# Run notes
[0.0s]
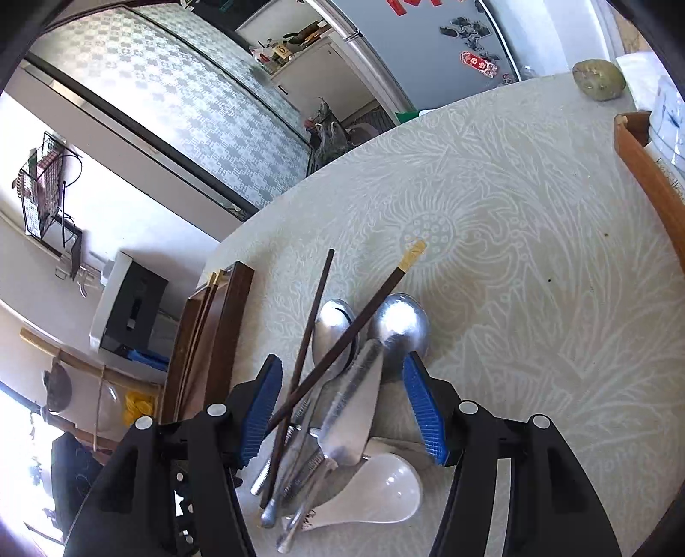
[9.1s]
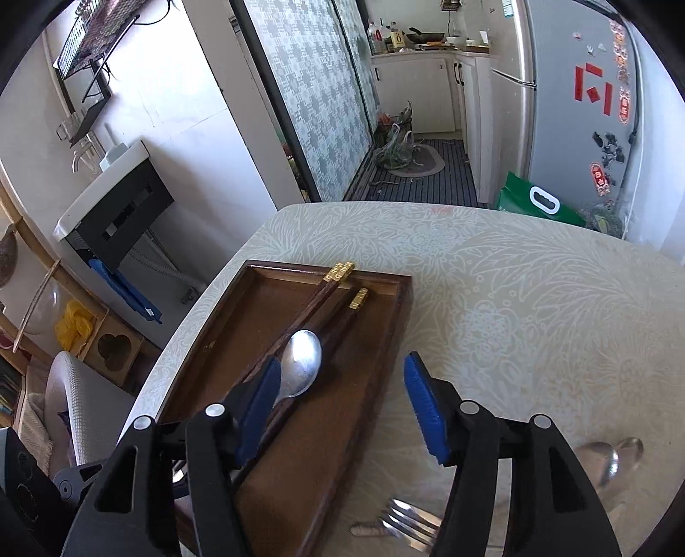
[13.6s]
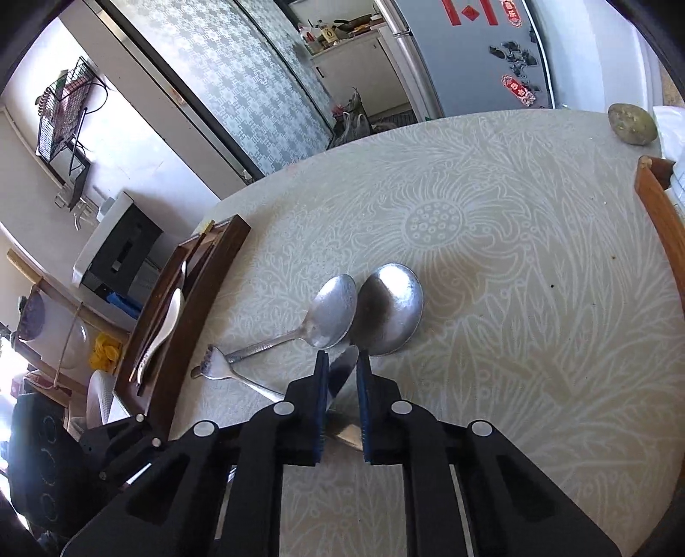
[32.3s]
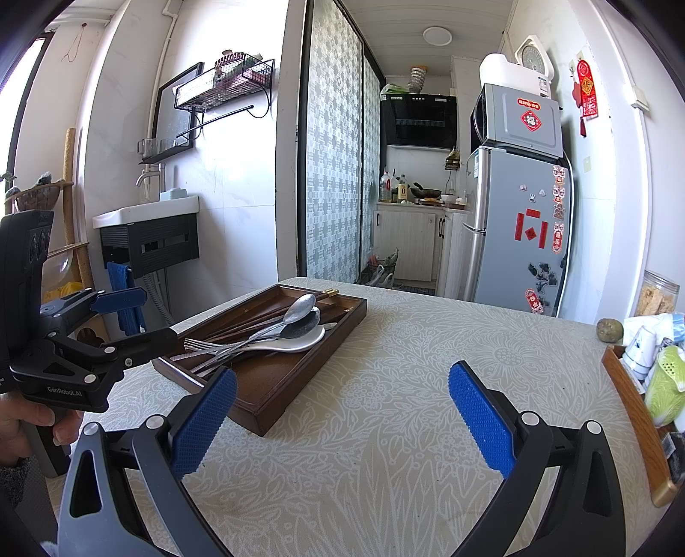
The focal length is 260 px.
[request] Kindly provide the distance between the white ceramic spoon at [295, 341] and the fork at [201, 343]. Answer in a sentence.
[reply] A string stretched from the white ceramic spoon at [295, 341] to the fork at [201, 343] would measure 11.4 centimeters.
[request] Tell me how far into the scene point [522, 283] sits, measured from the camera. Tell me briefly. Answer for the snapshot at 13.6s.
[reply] Point [522, 283] lies at roughly 12.1 centimeters from the camera.
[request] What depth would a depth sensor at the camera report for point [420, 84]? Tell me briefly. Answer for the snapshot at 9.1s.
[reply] Along the camera's viewing axis, point [420, 84] is 134.9 centimeters out.
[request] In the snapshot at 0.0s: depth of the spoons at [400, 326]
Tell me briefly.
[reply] The depth of the spoons at [400, 326] is 14.0 centimeters.
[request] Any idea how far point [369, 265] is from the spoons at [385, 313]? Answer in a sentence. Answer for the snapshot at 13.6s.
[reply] The actual distance between point [369, 265] and the spoons at [385, 313] is close to 5.7 centimeters.
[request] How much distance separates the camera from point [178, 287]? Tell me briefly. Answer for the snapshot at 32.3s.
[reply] The depth of point [178, 287] is 108.3 centimeters.
